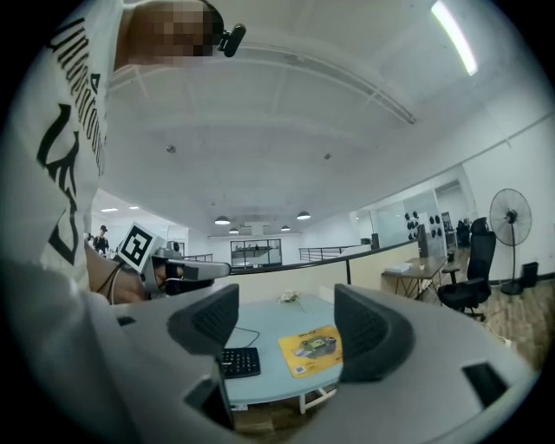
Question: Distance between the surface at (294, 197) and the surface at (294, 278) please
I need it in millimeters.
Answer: 4676 millimeters

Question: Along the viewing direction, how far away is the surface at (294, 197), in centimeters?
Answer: 551.1 centimeters

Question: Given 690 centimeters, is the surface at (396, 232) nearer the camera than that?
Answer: Yes

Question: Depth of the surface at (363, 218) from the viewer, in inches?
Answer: 204.3 inches

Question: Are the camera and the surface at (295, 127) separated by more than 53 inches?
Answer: Yes

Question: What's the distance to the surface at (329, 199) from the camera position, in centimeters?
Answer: 500.5 centimeters

